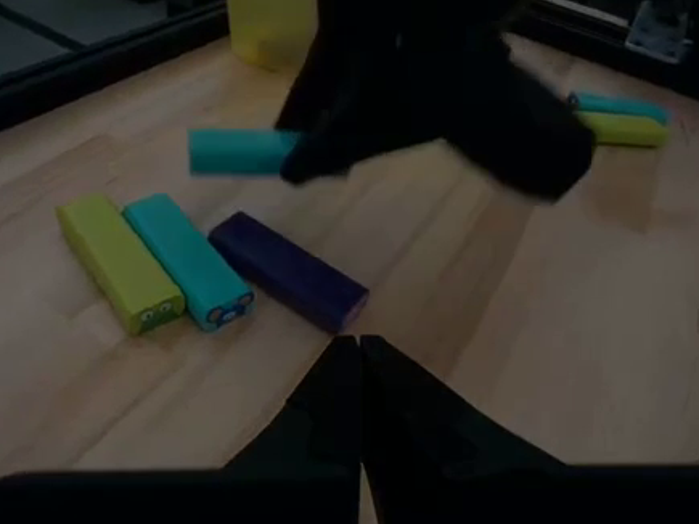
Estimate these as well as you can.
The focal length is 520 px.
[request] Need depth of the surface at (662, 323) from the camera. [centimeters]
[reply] About 27.7 centimeters from the camera.
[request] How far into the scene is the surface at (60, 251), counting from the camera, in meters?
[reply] Depth: 0.229 meters.
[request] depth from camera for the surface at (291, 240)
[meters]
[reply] Close to 0.265 meters.
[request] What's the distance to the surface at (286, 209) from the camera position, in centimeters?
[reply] Depth: 28.1 centimeters.
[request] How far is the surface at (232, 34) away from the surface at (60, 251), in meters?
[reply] 0.213 meters or so.
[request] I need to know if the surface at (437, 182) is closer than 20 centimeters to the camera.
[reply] No
